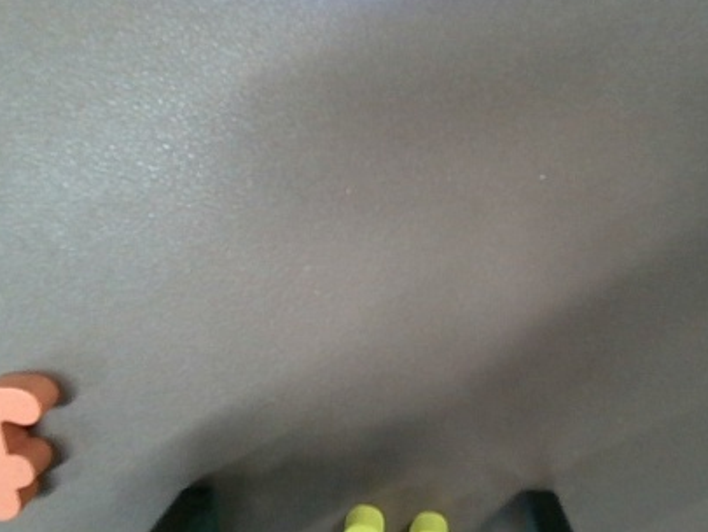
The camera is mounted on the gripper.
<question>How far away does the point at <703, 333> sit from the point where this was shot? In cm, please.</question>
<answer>13.3 centimetres</answer>
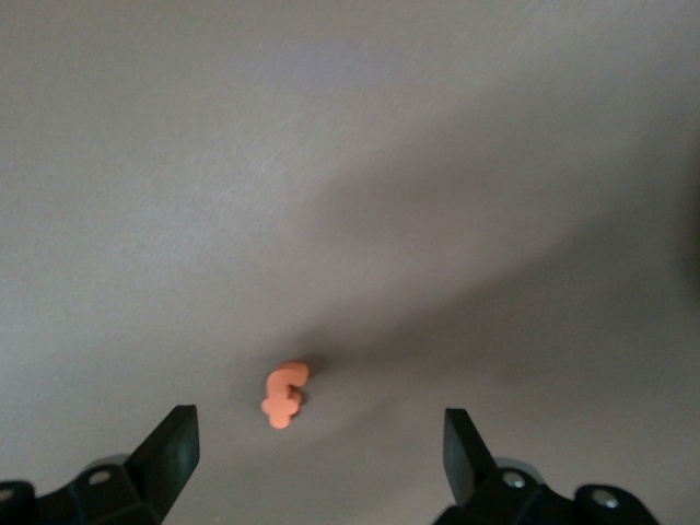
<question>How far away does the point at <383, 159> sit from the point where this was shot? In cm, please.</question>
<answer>17.8 centimetres</answer>
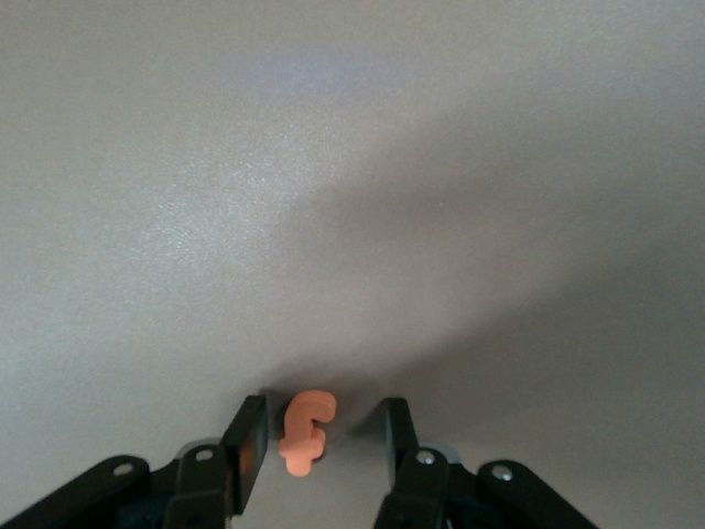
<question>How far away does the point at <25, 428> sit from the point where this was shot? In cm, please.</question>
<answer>17.2 centimetres</answer>
